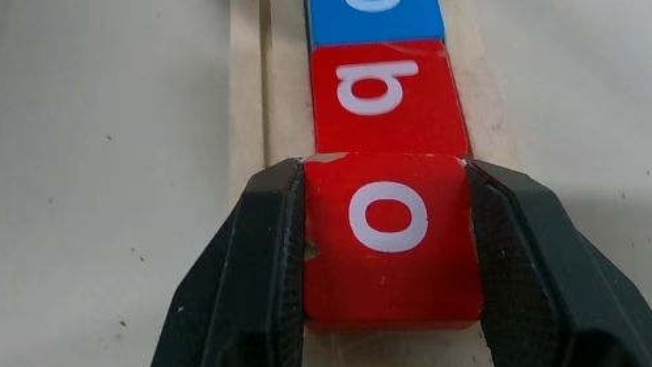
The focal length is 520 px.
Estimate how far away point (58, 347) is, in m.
0.094
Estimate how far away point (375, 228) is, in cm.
8.7
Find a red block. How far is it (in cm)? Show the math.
Position in the image: (390, 264)
Edge pixels: (391, 155), (394, 328)
Apparent size = √((394 - 391)² + (328 - 155)²) = 173 px
Real size ≈ 2.9 cm
Depth = focal length · real size / apparent size = 520 · 2.9 / 173 = 8.7 cm
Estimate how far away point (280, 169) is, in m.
0.092
